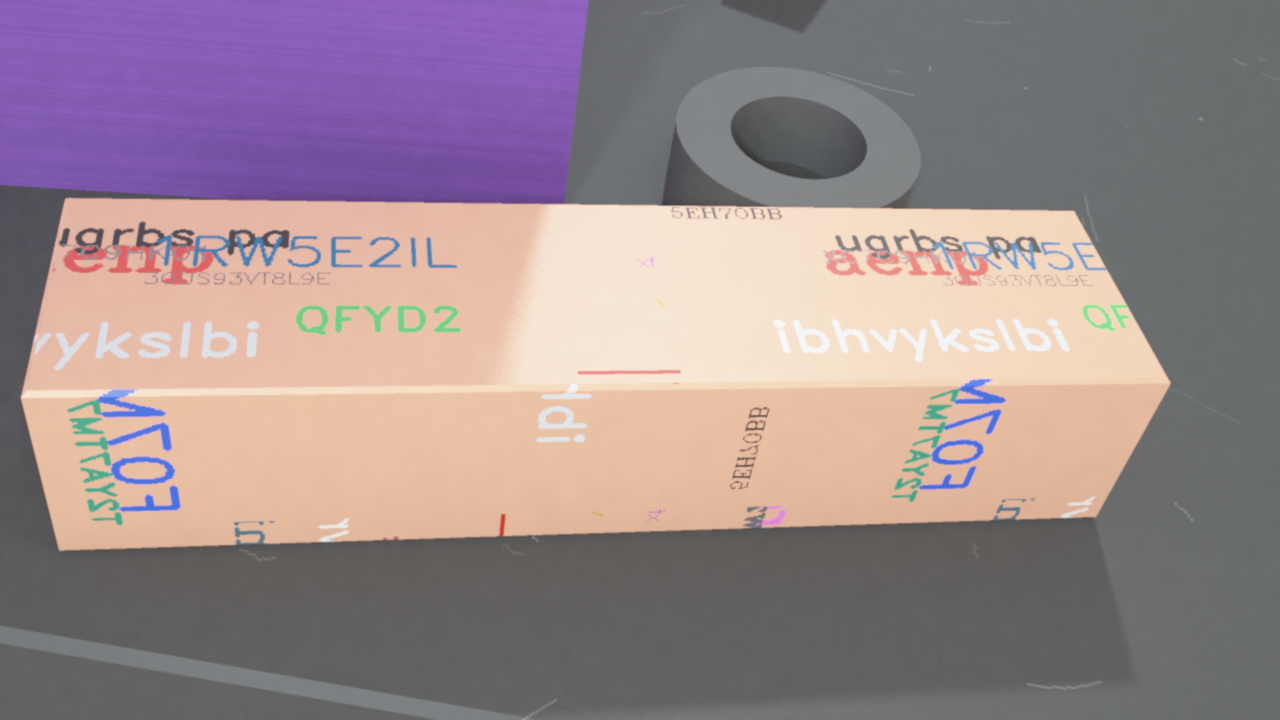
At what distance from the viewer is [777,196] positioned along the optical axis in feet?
1.013

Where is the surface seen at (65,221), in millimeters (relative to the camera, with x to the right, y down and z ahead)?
(-99, -24, 243)

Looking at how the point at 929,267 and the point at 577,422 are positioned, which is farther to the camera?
the point at 929,267

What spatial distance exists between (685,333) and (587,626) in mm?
53

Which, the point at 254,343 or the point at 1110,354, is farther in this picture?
the point at 1110,354

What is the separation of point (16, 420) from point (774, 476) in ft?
0.458

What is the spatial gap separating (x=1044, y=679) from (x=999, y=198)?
5.57 inches

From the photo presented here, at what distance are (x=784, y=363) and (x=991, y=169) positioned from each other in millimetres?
144

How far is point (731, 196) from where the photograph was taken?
0.309 m

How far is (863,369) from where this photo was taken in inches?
9.57

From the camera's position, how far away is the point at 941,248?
27.0 centimetres

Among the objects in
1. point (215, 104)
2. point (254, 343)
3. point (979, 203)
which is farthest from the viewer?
point (979, 203)

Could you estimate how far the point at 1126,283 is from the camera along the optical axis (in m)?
0.334

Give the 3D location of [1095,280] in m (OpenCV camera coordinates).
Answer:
(0.087, -0.015, 0.269)

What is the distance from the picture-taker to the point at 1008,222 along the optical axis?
0.915ft

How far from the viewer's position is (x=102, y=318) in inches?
8.98

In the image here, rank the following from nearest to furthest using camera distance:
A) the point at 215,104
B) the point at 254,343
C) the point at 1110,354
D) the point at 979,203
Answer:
1. the point at 254,343
2. the point at 1110,354
3. the point at 215,104
4. the point at 979,203

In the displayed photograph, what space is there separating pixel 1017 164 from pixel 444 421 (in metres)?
0.194

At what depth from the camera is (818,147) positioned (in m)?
0.345

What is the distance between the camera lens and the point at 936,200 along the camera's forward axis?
34.8cm

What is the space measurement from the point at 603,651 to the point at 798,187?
12.0 cm

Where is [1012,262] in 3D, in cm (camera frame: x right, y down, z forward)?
(7.1, -1.9, 27.0)
